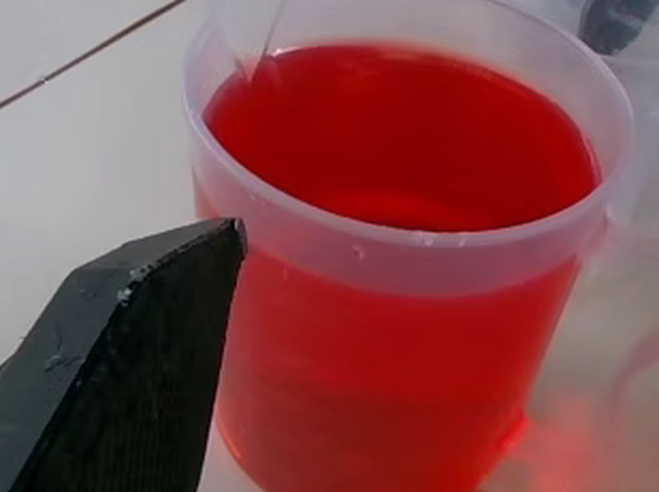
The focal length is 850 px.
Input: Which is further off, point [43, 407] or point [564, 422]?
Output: point [564, 422]
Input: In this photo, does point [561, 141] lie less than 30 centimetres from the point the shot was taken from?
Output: Yes.
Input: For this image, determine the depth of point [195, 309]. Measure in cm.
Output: 8.8
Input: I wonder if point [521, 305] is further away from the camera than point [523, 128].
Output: No.
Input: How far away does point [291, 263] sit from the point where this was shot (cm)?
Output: 15.2
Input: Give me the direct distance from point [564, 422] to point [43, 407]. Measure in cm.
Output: 19.5
